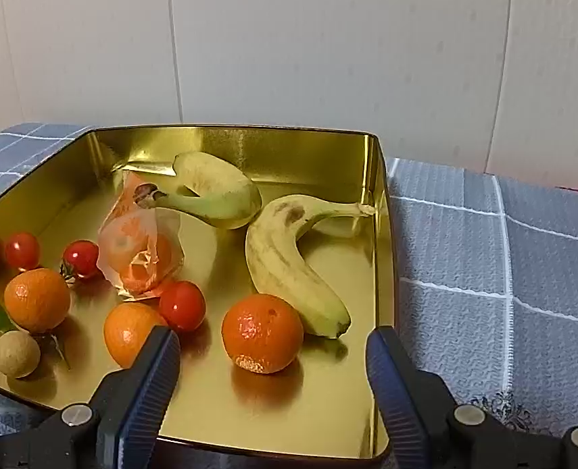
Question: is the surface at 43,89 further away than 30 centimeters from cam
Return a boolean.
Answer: true

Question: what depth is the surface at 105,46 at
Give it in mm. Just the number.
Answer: 510

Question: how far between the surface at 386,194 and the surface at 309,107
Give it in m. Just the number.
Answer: 0.252

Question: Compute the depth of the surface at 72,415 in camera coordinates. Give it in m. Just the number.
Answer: 0.070

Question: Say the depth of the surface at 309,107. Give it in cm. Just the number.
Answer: 46.5

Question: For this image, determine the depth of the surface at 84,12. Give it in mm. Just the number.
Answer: 488

